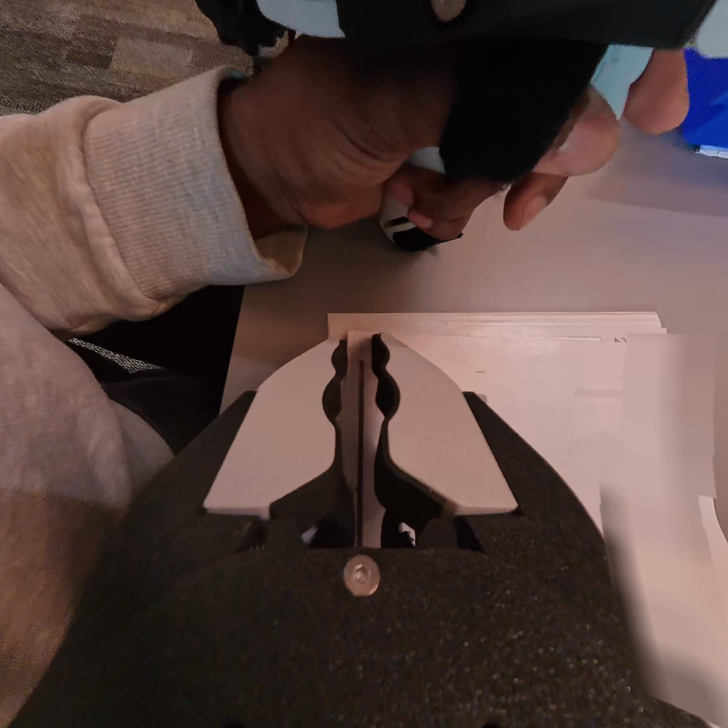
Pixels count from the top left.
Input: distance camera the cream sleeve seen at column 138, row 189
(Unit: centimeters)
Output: Maybe 11.6 cm.
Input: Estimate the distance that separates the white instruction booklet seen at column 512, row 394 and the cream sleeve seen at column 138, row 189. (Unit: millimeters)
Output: ~182 mm
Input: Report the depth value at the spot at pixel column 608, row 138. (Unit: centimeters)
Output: The spot at pixel column 608, row 138 sits about 6.9 cm away.
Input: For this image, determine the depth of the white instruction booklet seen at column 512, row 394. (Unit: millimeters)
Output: Roughly 151 mm from the viewpoint.
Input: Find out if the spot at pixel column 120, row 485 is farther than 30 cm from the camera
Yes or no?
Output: no
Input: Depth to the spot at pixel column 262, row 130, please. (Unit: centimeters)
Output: 10.1 cm or so.
